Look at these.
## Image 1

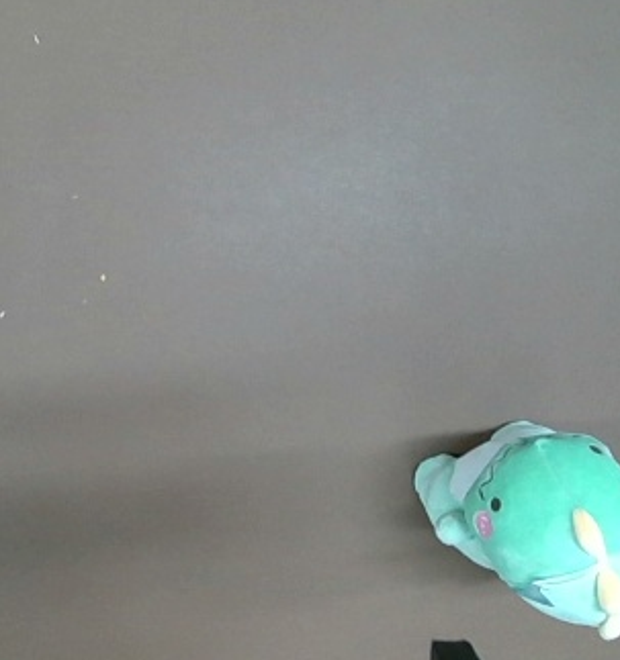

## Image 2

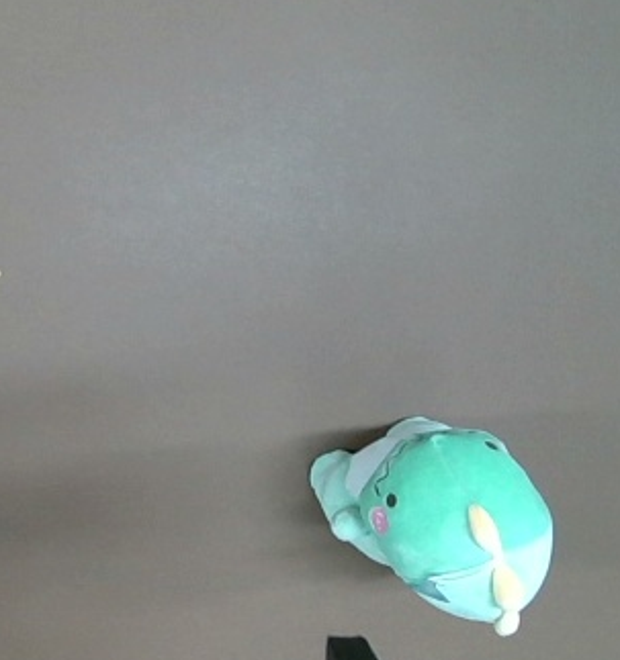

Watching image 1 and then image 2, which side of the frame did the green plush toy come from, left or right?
Right
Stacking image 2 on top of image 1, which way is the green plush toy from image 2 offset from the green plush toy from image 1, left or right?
Left
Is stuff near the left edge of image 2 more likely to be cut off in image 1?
No
